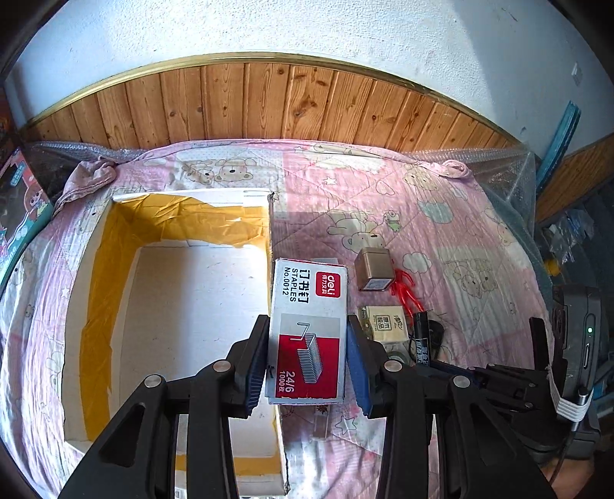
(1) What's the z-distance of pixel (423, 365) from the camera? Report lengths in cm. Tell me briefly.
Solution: Pixel (423, 365) is at a depth of 16.8 centimetres.
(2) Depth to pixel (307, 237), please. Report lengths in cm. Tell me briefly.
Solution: Along the camera's viewing axis, pixel (307, 237) is 38.5 centimetres out.
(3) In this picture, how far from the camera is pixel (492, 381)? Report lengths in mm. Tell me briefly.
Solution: The estimated depth of pixel (492, 381) from the camera is 133 millimetres.
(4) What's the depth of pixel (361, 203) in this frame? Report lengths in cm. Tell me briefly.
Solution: The distance between the lens and pixel (361, 203) is 45.4 centimetres.
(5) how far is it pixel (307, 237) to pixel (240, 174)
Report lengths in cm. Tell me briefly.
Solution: distance from pixel (307, 237) to pixel (240, 174) is roughly 20.4 centimetres
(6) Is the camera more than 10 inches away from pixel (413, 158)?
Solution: Yes.
